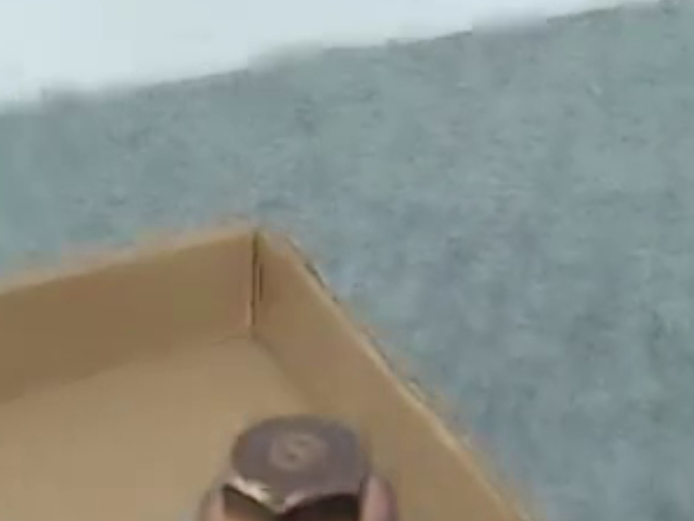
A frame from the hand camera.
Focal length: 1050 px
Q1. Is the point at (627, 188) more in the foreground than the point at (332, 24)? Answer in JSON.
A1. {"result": true}

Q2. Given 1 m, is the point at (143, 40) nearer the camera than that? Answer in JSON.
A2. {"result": true}

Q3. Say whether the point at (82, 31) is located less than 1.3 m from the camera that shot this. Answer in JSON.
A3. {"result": true}

